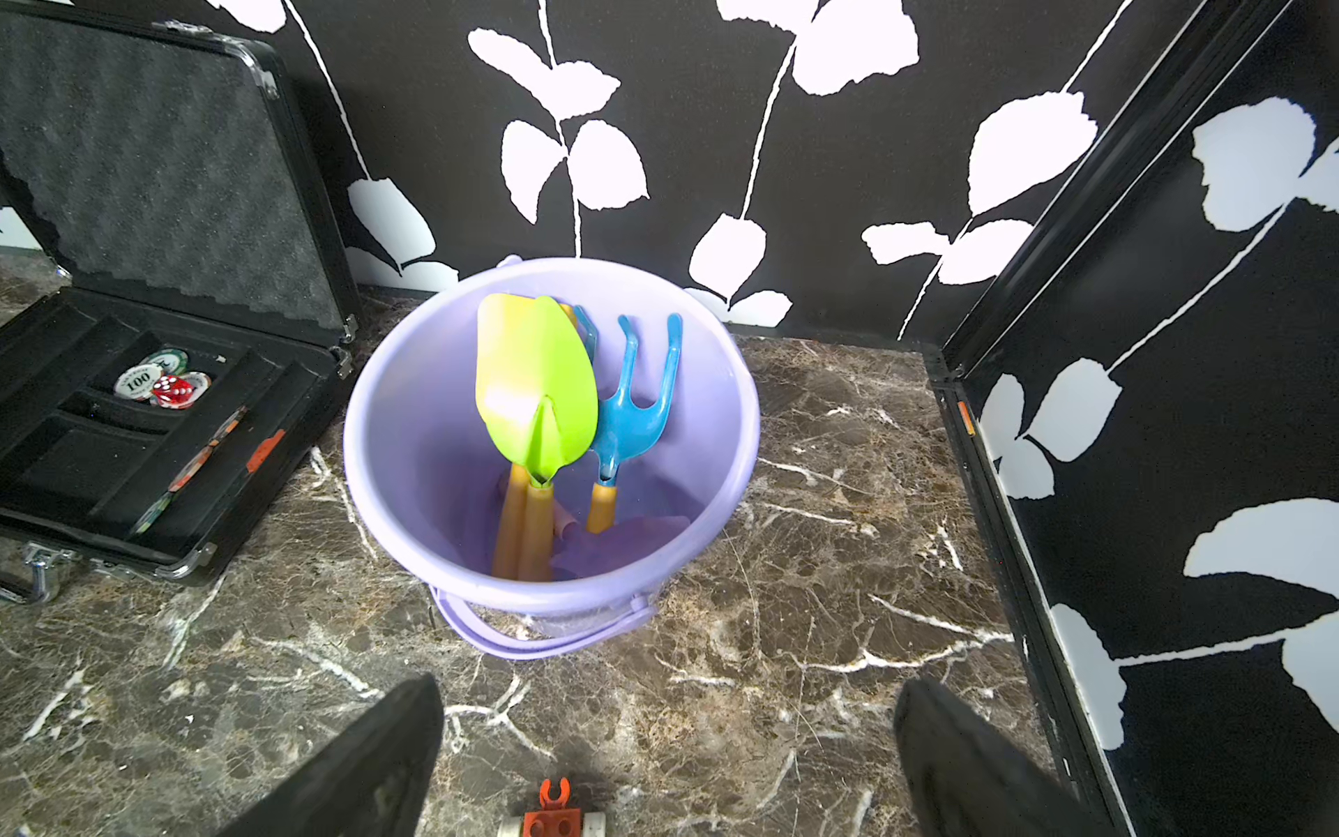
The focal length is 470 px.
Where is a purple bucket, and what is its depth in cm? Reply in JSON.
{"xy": [425, 466], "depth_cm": 27.9}
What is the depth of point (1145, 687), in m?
0.357
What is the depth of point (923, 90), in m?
0.380
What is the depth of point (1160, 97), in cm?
36.3
